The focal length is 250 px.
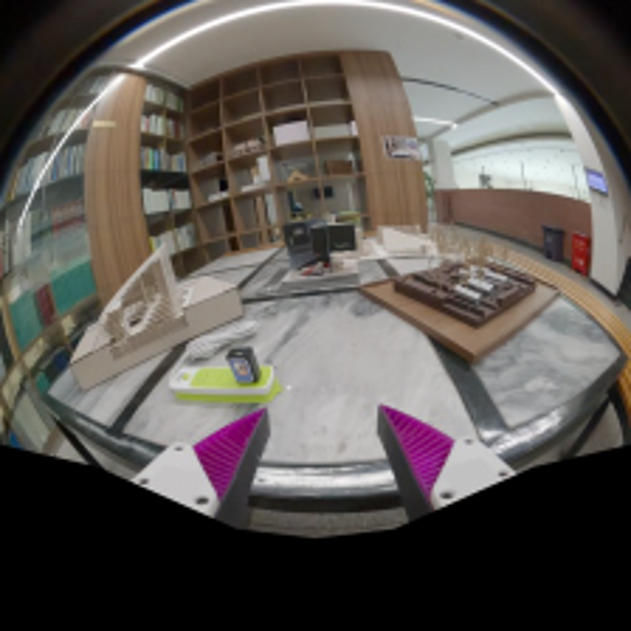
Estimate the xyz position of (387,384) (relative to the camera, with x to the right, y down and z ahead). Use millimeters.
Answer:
(108, 105, 352)

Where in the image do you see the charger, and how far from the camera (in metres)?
(243, 361), 0.338 metres

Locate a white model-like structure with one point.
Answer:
(125, 328)

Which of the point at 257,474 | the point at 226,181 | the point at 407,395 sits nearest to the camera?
the point at 257,474

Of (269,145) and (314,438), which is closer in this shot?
(314,438)

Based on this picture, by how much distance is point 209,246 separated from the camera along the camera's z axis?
3.144 meters

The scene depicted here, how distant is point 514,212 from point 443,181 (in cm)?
249.3

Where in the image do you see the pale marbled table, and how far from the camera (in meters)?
(339,353), 0.449 meters

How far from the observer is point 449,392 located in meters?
0.306

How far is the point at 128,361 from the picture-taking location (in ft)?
1.562

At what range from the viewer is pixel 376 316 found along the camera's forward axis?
56.4 cm

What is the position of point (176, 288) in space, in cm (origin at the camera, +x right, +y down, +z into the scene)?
(-38.7, -7.2, 60.2)

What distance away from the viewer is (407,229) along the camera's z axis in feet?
4.562

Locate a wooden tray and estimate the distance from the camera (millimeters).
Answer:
[469, 291], 504 millimeters

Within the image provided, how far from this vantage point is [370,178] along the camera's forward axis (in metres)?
2.426

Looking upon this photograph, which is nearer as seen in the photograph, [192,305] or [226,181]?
[192,305]

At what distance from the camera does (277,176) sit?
2.923 metres

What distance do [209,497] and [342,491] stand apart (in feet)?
0.637

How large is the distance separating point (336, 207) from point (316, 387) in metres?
5.479

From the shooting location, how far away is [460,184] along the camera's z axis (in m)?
5.374

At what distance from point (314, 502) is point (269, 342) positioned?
1.207 ft

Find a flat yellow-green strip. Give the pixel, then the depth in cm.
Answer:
(207, 384), 36.2 cm
